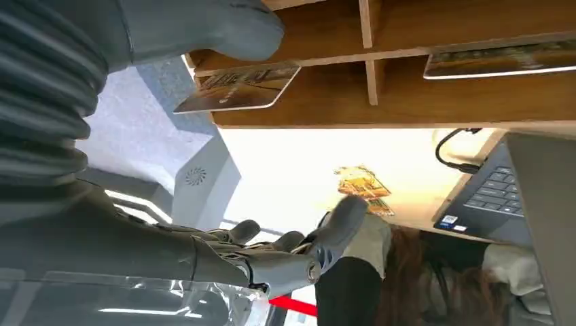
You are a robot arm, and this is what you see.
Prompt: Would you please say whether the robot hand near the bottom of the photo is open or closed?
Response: The hand looks partly open, with its fingers extended.

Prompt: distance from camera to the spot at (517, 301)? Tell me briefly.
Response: About 0.505 metres from the camera.

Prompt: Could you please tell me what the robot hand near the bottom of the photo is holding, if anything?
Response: It does not appear to be holding anything clearly visible.

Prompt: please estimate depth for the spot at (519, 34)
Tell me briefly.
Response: 0.107 metres or so.

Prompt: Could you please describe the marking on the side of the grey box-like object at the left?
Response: A round cluster of small dots

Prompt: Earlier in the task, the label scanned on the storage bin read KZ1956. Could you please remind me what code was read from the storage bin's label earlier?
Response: KZ1956

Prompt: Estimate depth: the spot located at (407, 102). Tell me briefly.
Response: About 0.141 metres.

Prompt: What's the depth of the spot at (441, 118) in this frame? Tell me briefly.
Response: Its depth is about 0.129 metres.

